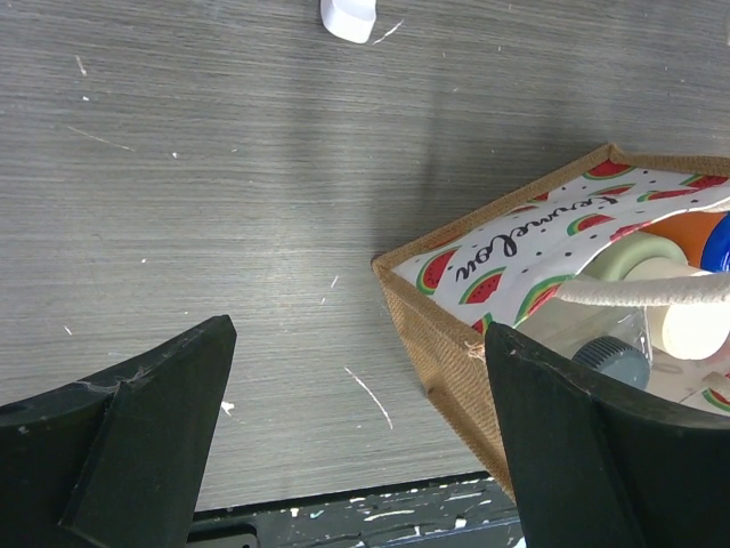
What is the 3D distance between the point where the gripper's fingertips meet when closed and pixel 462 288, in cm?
12.7

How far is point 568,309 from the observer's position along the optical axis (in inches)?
8.36

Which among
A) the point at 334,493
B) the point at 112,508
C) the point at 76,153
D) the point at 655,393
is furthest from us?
the point at 334,493

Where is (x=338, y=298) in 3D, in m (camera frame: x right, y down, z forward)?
(-0.021, 0.017, 0.344)

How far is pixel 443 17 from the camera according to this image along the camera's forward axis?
0.985 ft

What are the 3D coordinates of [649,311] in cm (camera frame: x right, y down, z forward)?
(14.8, 1.8, 23.1)

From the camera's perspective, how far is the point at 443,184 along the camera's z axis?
33.8 centimetres

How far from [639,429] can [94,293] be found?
1.046 ft

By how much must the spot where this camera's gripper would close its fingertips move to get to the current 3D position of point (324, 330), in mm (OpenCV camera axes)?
(-29, 25, 200)

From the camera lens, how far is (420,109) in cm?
31.5

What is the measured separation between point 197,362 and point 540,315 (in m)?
0.161

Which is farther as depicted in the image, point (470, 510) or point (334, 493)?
point (470, 510)

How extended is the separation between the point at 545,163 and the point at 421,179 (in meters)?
0.107

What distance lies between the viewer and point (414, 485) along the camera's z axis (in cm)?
42.6

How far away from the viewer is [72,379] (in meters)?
0.309

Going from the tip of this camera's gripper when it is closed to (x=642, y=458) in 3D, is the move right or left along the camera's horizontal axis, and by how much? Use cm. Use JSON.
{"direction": "right", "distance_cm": 4.4}

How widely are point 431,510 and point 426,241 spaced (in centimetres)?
27.7

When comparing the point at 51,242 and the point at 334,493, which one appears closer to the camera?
the point at 51,242

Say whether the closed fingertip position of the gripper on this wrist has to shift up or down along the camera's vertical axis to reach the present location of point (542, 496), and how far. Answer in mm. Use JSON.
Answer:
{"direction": "down", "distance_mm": 34}

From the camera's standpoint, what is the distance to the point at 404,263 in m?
0.333

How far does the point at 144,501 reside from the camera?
0.294ft

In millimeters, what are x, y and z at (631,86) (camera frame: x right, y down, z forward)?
(213, -152, 354)

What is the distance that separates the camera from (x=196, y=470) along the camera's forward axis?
118 mm

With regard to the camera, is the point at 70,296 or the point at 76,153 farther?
the point at 70,296

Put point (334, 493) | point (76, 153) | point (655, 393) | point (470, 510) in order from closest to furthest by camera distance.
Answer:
1. point (76, 153)
2. point (655, 393)
3. point (334, 493)
4. point (470, 510)

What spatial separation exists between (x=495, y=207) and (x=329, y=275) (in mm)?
140

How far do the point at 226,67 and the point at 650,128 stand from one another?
33.9cm
